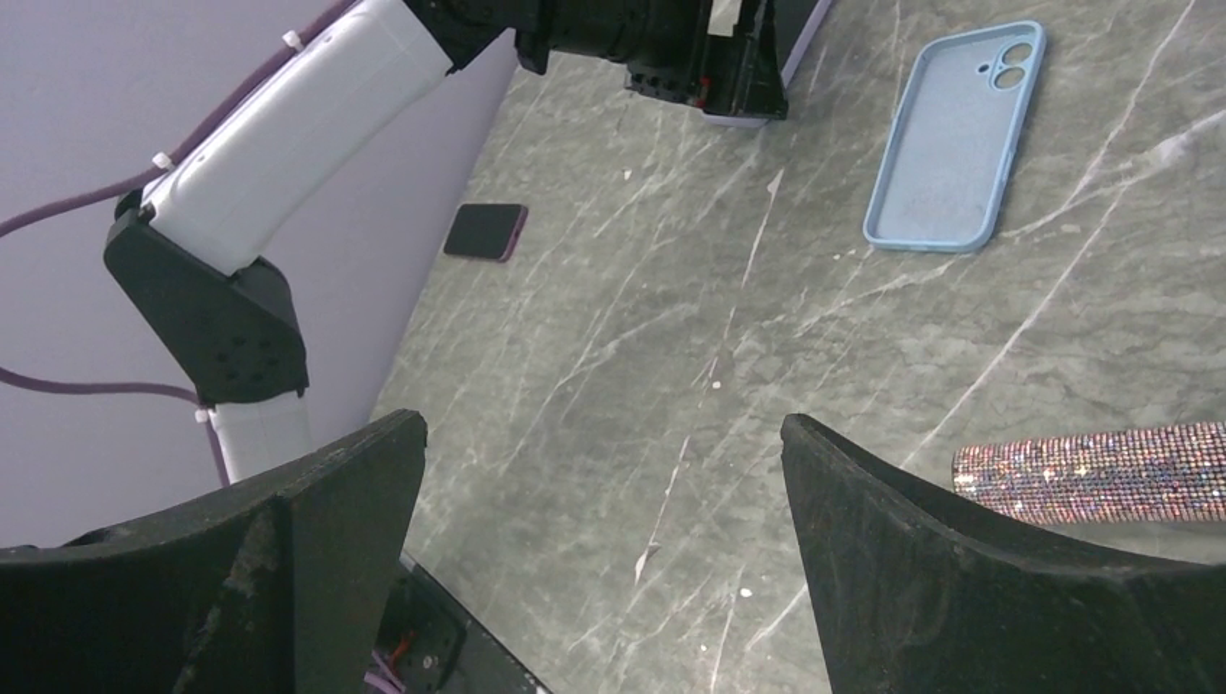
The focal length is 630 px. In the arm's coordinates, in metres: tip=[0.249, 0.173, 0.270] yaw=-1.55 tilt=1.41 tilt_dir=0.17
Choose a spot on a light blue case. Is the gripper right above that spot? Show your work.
Light blue case: pixel (943, 180)
Spot straight below the gripper: (951, 558)
Offset right in the image: about 0.048 m
Offset up in the image: about 0.221 m
Image right, in the arm's axes = (cos(yaw), sin(yaw)) = (cos(-1.55), sin(-1.55)) = (0.021, -1.000)
Image up, in the arm's axes = (-sin(yaw), cos(yaw)) = (1.000, 0.021)
Move = offset right * image right + offset up * image up = 0.048 * (0.021, -1.000) + 0.221 * (1.000, 0.021) = (0.222, -0.043) m
Goal = tip + move = (0.249, 0.173) + (0.222, -0.043) = (0.471, 0.130) m
Distance to move = sqrt(0.222^2 + (-0.043)^2) = 0.226 m
Lined up (within 0.02 m)? 0.226 >= 0.02, so no
